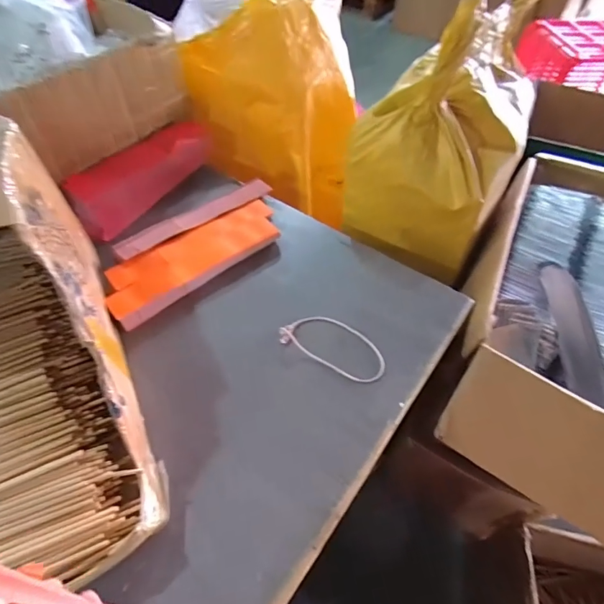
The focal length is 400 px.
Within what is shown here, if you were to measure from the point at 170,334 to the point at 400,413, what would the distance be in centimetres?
33.0

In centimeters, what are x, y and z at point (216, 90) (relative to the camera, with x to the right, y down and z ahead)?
(-17.9, -44.0, 84.2)

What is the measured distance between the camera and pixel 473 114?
64.8 centimetres

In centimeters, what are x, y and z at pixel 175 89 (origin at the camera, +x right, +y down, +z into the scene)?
(-23.7, -39.9, 76.1)

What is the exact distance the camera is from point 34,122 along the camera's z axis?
600mm

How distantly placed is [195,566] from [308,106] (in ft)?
2.69

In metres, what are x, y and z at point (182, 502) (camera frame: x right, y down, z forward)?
(-0.130, 0.218, 0.440)

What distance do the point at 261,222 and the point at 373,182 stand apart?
0.21m

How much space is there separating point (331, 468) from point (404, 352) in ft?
0.63

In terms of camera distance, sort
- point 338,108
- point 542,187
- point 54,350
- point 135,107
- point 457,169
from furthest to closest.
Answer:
point 338,108, point 542,187, point 135,107, point 457,169, point 54,350

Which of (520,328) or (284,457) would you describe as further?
(520,328)

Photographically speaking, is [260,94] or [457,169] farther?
[260,94]

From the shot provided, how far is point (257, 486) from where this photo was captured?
466mm

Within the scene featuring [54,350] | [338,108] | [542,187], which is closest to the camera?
[54,350]

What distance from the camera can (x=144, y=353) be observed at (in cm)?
54.7

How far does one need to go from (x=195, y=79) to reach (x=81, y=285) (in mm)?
536

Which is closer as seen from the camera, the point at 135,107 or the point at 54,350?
the point at 54,350

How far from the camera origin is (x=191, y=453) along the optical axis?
47.3 cm

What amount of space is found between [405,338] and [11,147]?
21.77 inches

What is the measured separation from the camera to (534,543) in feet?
2.29

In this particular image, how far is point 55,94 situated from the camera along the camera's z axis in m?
0.61

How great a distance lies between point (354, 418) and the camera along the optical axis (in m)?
0.51

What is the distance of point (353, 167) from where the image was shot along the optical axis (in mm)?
703
